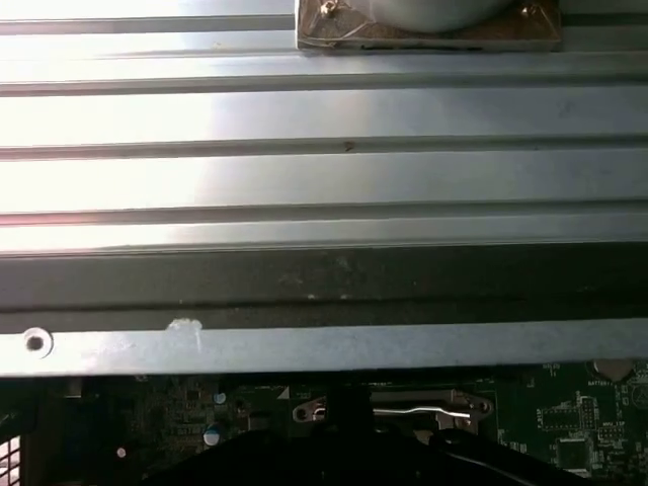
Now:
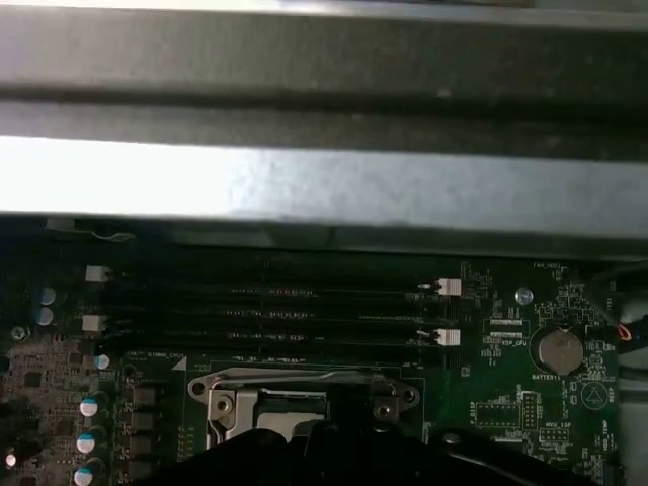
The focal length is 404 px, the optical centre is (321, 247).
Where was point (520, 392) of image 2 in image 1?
[579, 397]
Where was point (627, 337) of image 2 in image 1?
out of view
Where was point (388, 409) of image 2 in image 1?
[469, 420]
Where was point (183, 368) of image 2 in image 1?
[287, 396]
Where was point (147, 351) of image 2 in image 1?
[254, 385]
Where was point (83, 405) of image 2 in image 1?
[206, 436]
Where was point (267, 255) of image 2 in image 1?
hidden
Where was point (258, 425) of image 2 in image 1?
hidden
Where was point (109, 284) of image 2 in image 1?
hidden
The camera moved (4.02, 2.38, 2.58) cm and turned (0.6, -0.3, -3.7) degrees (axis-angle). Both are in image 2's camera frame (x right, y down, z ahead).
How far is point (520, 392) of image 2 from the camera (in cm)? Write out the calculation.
Same point in image 1: (579, 397)
Lens distortion: small
Without the rotation = (579, 397) rotated by (-0.6, 0.3, 3.7) degrees = (573, 419)
Parallax in x = 573 - 520 = 53 px
Pixels from centre = 573 - 321 = 252 px
Depth = (focal length * move right - pixels from centre * move ahead) / parallax = (404 * 4.02 - 252 * 2.58) / 53 = (1624.08 - 650.16) / 53 = 973.92 / 53 = 18.4 cm
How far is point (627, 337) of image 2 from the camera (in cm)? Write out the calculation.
Same point in image 1: out of view, so can't triangulate
Estimated depth ~ 16.2 cm
